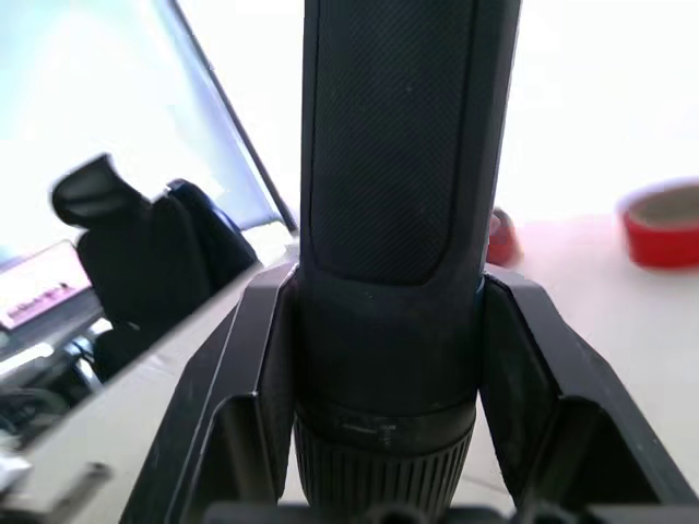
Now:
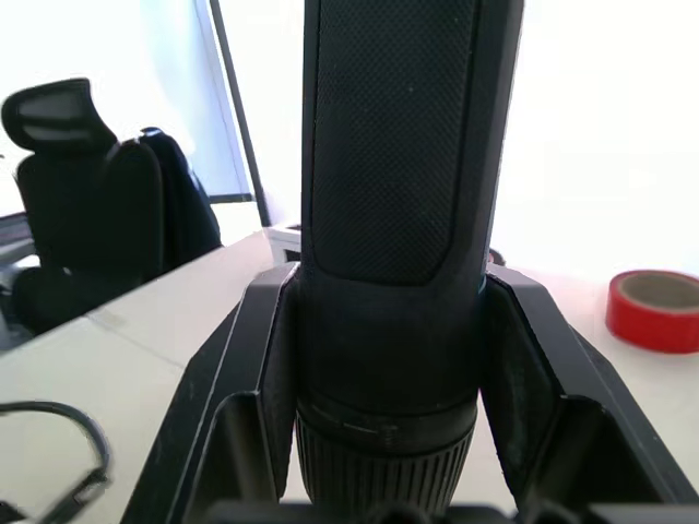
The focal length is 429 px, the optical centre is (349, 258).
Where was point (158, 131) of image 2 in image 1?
[183, 181]
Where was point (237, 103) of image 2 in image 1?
[242, 135]
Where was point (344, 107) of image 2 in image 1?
on the gripper
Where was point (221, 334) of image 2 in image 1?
on the gripper
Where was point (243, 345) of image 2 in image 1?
on the gripper
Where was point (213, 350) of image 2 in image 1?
on the gripper
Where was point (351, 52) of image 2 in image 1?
on the gripper
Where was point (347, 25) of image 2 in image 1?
on the gripper
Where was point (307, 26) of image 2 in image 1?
on the gripper
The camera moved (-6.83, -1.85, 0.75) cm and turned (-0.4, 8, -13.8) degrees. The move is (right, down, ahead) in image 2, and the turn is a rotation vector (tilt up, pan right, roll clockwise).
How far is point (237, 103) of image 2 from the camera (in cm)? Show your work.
In image 1: (242, 135)
Lens distortion: small
Corrected for the turn = (242, 135) rotated by (0.4, -8, 13.8) degrees = (211, 96)
Disparity in x = 211 - 237 = -26 px
Pixels from centre = 211 - 349 = -138 px
Depth = (focal length * move right - pixels from centre * move ahead) / disparity = (429 * (-6.83) - (-138) * 0.75) / (-26) = (-2930.07 - (-103.5)) / (-26) = -2826.57 / (-26) = 108.7 cm
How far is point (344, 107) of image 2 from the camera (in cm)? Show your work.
In image 1: it moves with the camera, so can't triangulate
Estimated depth: about 6.6 cm
